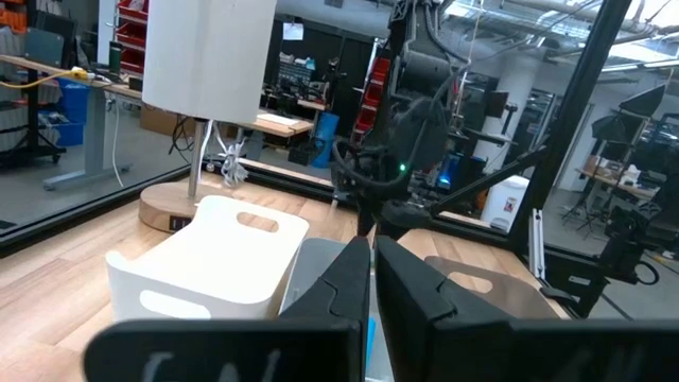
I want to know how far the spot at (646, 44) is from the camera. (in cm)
386.1 centimeters
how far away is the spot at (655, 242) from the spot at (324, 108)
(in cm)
303.7 centimeters
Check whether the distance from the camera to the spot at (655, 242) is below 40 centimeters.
No
